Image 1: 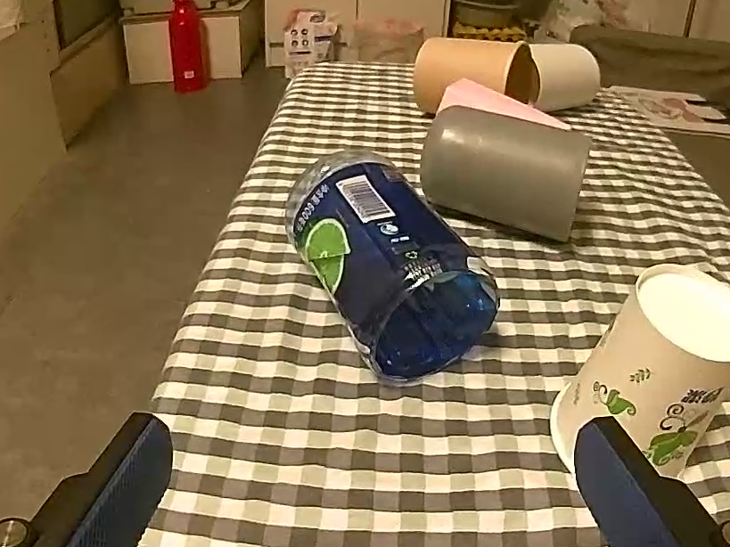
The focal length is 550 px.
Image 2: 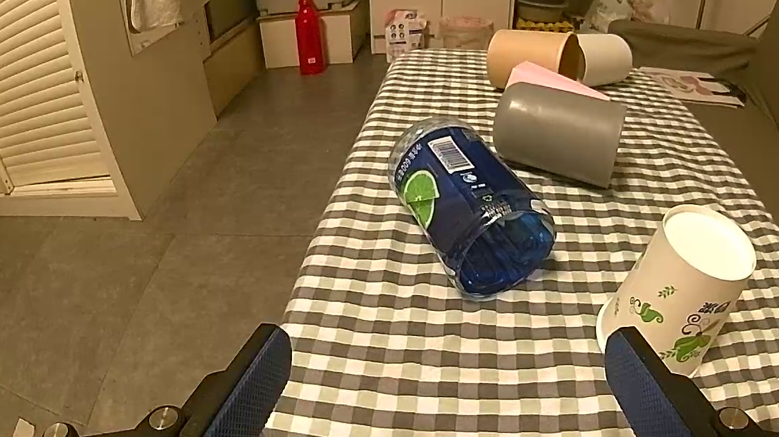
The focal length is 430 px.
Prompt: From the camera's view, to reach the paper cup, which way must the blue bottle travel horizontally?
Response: right

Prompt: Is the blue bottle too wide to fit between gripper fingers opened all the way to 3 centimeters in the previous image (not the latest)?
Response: Yes.

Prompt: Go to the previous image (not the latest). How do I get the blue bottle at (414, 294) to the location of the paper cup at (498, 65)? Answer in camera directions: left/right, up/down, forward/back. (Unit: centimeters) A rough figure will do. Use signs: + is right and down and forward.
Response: 9, -18, 20

